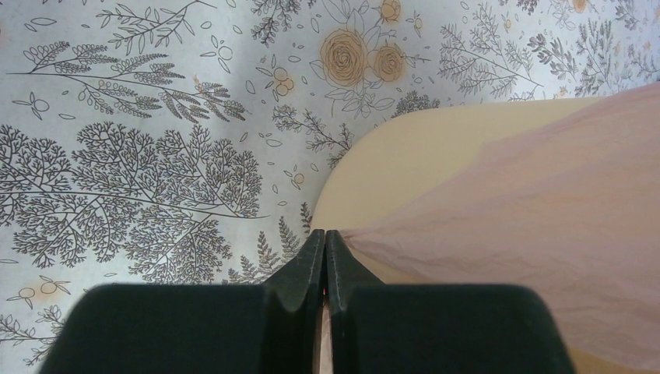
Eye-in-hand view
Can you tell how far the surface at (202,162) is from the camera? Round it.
I'd say 0.21 metres.
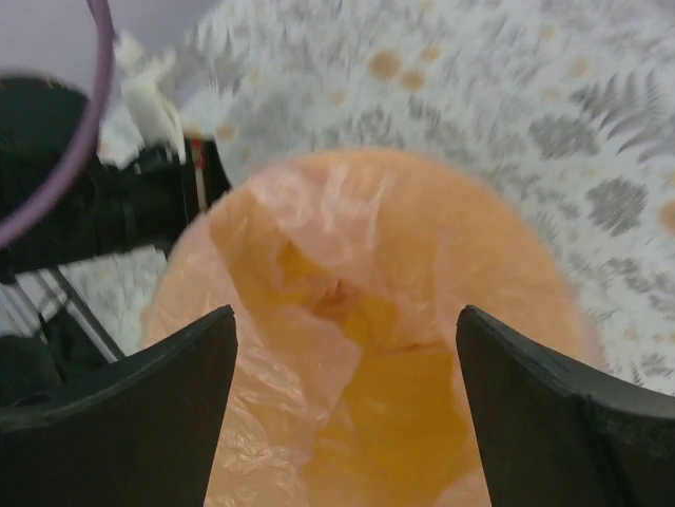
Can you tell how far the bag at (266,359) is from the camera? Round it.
I'd say 0.26 metres.
